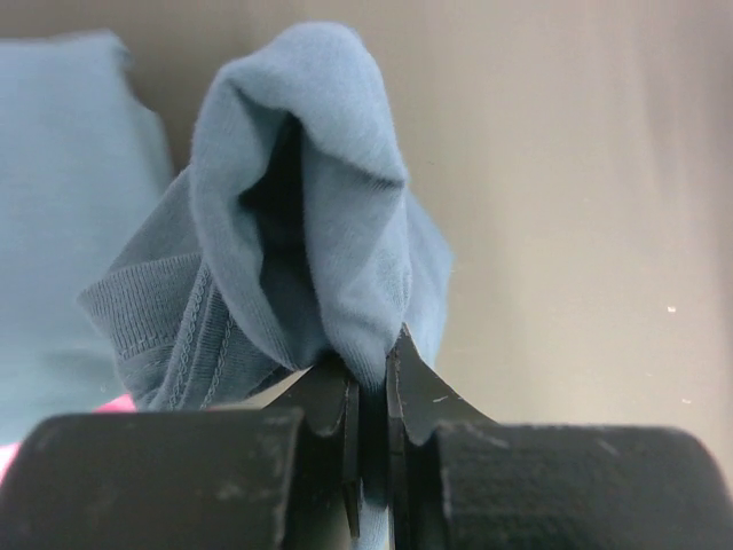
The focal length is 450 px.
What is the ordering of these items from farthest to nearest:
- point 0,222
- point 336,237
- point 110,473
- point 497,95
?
1. point 497,95
2. point 0,222
3. point 336,237
4. point 110,473

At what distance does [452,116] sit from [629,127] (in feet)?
0.592

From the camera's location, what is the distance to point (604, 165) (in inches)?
15.91

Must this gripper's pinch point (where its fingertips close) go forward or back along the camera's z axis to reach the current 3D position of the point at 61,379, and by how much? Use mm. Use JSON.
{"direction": "forward", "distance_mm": 129}

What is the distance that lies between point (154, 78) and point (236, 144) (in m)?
0.245

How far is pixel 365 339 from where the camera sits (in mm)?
107

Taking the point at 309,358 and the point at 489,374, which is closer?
the point at 309,358

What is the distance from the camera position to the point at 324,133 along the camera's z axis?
10.0 centimetres

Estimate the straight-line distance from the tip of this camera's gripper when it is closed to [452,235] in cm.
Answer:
23.4

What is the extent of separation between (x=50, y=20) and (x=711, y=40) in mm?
548

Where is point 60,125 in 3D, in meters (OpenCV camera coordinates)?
(-0.188, -0.090, 0.266)

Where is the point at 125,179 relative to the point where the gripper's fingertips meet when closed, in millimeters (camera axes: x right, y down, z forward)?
(-157, -80, 130)

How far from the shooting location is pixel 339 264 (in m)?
0.108

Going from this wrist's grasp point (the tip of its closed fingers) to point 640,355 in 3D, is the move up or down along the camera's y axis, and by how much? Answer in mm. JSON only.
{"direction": "down", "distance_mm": 61}

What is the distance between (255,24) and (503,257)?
0.261m

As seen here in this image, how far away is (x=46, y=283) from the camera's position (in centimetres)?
27.3

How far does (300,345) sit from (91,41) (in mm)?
274

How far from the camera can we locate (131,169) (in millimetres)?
280

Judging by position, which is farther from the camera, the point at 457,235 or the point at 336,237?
the point at 457,235

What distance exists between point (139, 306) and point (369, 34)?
268mm

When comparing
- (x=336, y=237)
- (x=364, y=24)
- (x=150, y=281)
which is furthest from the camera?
(x=364, y=24)

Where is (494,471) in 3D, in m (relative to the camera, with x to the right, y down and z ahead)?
(0.009, 0.014, 0.031)

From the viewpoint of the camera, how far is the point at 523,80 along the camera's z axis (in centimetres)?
37.0

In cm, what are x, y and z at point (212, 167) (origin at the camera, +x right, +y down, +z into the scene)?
(-3.5, -2.4, 9.9)

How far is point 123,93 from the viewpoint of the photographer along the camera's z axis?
0.910 ft

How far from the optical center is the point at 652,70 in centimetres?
40.8

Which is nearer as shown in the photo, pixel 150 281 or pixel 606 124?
pixel 150 281
